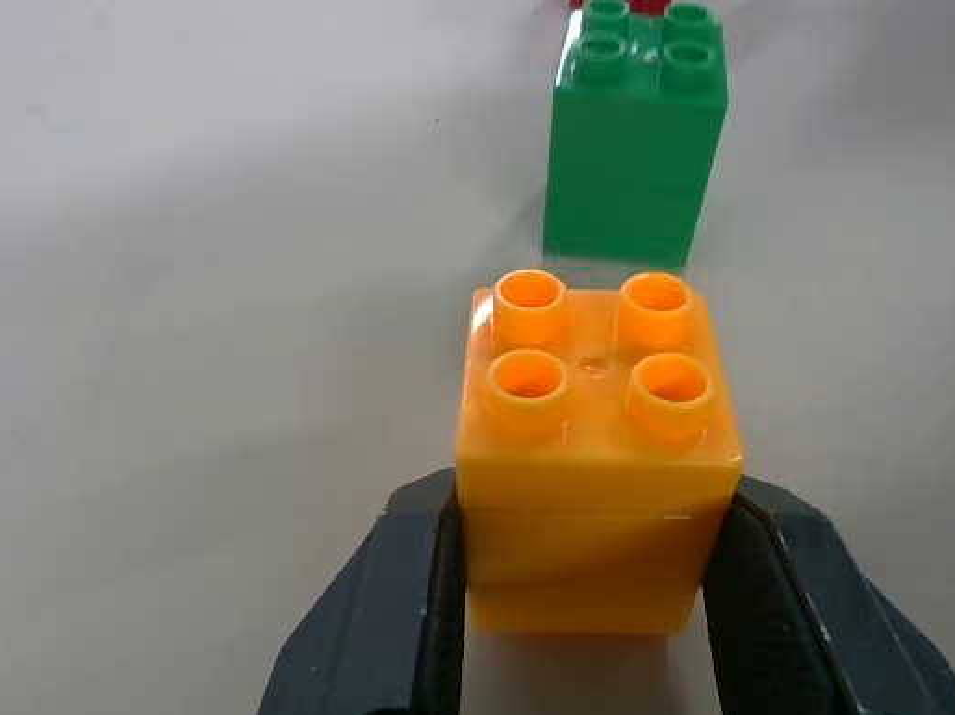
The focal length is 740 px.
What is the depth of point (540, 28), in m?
0.23
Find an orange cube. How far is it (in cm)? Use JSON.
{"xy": [598, 443], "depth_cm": 8.2}
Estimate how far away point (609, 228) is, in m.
0.16
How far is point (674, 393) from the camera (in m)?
0.09
